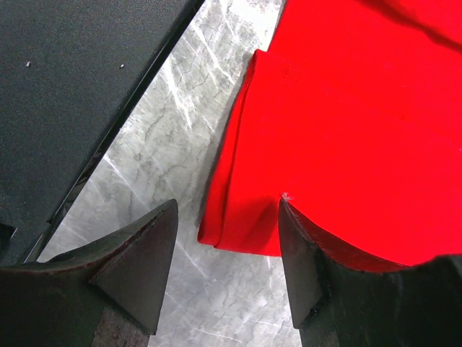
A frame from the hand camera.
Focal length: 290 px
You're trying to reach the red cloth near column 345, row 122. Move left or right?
right
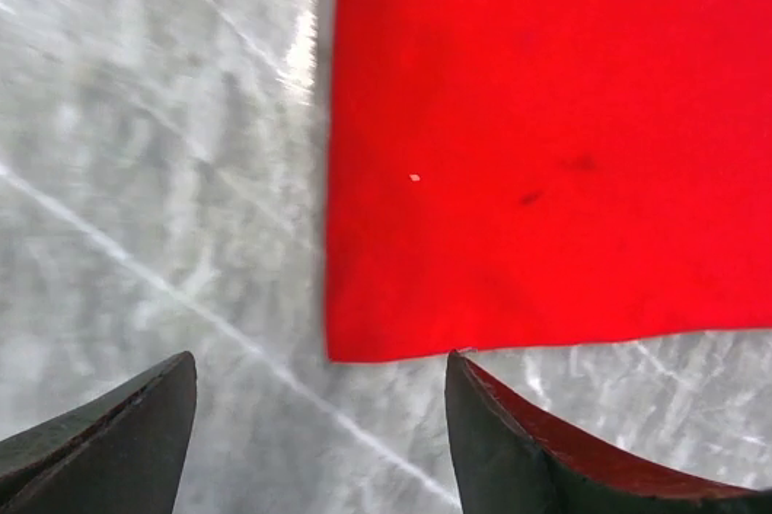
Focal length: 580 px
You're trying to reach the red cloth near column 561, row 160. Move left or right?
right
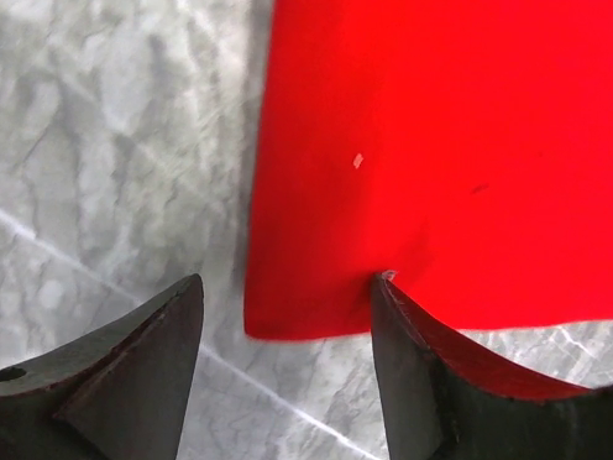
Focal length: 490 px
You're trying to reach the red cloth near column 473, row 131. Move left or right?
right
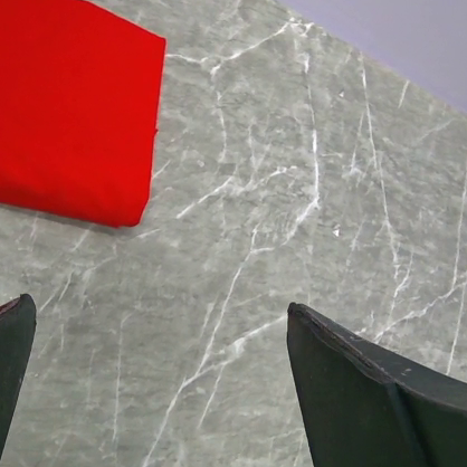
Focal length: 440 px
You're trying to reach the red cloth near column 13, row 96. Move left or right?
left
